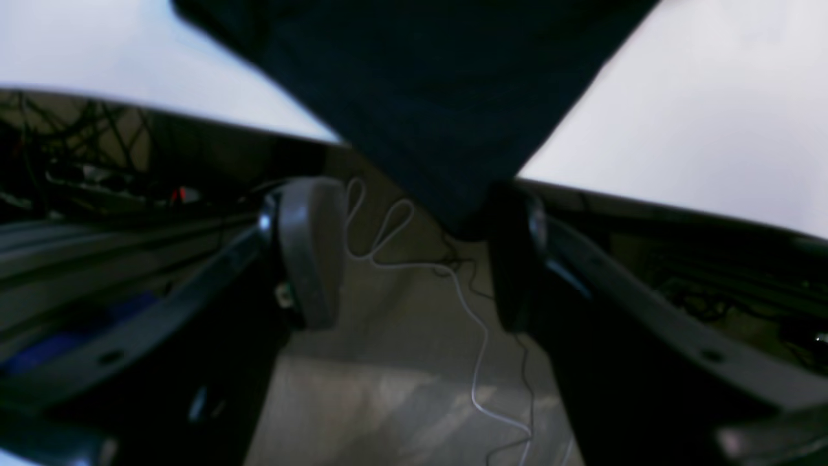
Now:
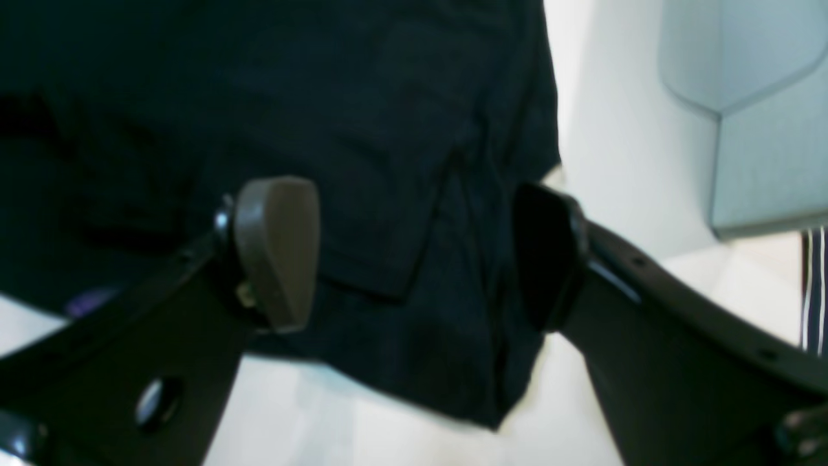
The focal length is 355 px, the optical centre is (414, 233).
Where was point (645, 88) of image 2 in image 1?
out of view
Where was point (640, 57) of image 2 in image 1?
out of view
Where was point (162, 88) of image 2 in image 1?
out of view
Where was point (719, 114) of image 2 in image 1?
out of view
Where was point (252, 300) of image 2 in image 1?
on the gripper
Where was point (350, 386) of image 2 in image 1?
out of view
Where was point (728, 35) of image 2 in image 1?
out of view
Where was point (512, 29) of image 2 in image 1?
out of view
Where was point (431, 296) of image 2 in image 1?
out of view
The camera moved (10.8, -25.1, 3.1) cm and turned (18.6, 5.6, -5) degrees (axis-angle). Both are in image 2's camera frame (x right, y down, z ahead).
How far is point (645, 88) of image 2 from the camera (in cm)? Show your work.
Match in image 1: out of view, so can't triangulate
Depth by eye ≈ 28.4 cm
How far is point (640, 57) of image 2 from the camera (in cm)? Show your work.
Match in image 1: out of view, so can't triangulate
Depth by eye ≈ 28.8 cm
